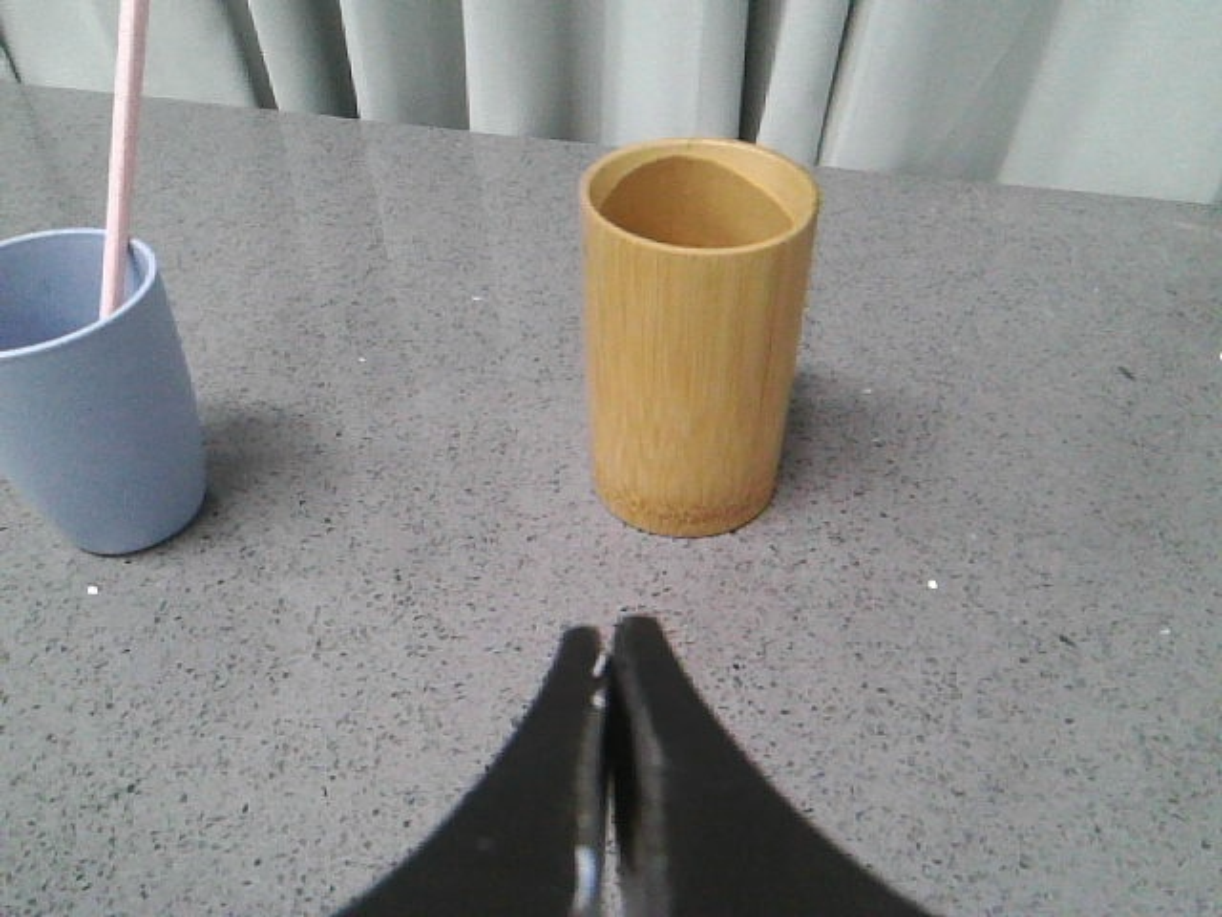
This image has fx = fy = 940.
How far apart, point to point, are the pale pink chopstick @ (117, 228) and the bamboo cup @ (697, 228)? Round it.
About 20 cm, straight-line.
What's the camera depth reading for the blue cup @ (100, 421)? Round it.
Maybe 31 cm.
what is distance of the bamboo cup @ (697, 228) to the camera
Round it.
I'd say 35 cm.
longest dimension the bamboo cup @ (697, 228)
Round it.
It's 14 cm long.
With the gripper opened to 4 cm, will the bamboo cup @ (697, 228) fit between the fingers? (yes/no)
no
